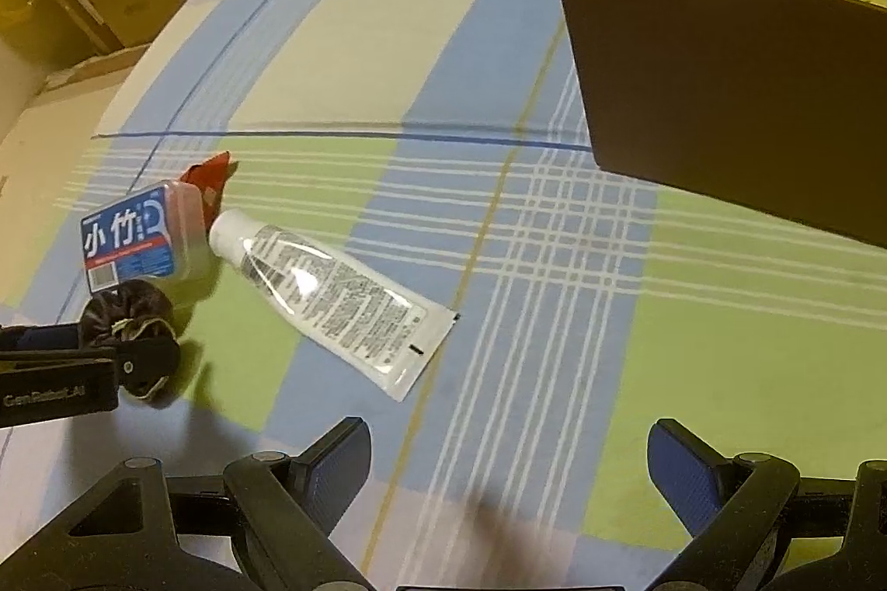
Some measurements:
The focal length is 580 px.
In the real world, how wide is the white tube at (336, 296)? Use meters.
approx. 0.042 m

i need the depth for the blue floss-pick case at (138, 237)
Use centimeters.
approx. 27.1 cm

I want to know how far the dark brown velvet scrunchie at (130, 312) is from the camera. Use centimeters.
approx. 25.9 cm

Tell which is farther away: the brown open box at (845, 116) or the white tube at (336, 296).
the white tube

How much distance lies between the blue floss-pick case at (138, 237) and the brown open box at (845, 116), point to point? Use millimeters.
approx. 335 mm

